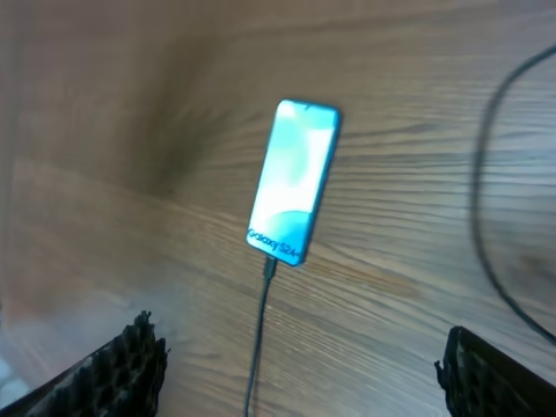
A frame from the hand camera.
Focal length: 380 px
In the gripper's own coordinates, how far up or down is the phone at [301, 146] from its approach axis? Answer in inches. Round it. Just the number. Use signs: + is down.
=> 1
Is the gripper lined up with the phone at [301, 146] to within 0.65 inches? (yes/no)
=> no
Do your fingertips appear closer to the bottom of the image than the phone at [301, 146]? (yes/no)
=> yes
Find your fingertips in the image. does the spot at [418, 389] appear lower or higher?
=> lower
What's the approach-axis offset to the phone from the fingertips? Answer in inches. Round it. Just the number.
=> 11
